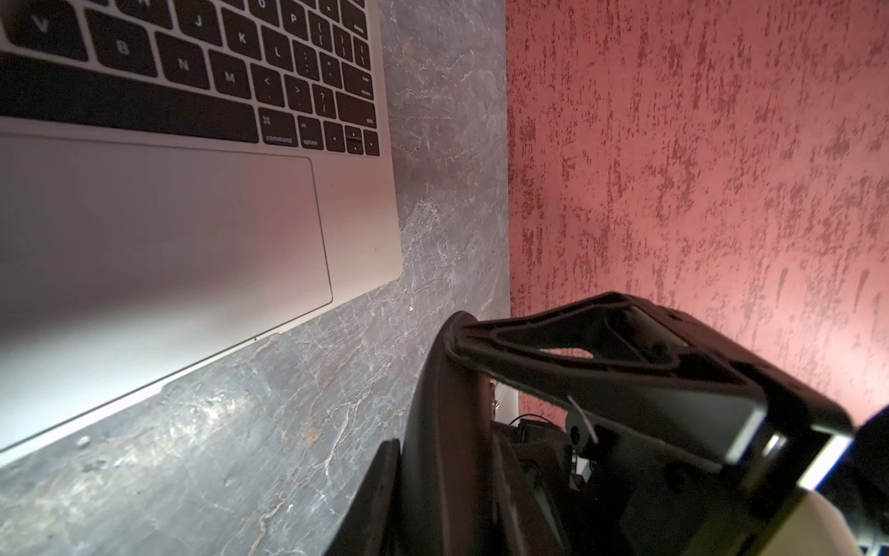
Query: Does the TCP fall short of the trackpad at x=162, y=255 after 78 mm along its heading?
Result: no
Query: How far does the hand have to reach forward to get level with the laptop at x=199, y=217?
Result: 3 in
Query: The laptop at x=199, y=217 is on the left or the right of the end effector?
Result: left
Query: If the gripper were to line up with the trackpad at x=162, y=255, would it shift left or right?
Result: left
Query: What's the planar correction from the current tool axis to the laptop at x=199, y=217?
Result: left: 4 in, up: 2 in
